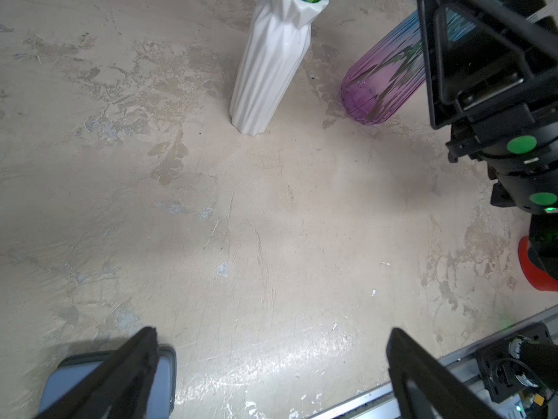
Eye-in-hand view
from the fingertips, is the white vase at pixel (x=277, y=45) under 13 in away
Yep.
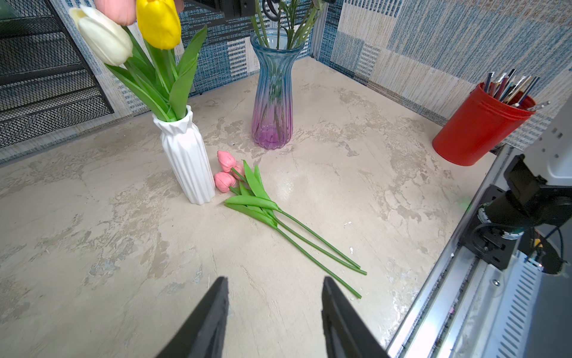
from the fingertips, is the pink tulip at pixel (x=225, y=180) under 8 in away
Nope.
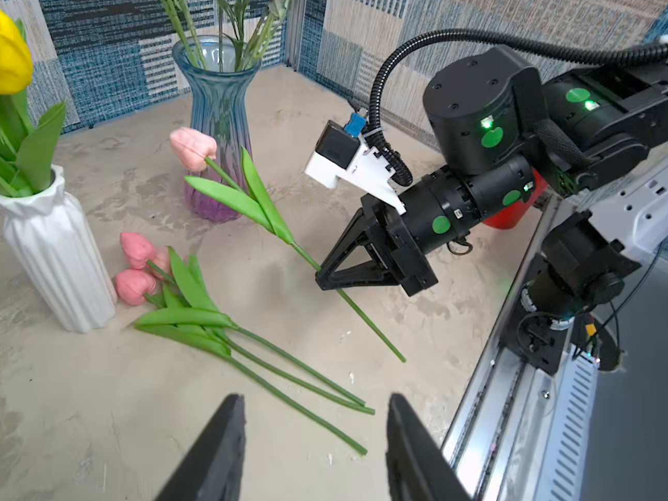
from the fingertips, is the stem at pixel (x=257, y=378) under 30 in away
Yep.
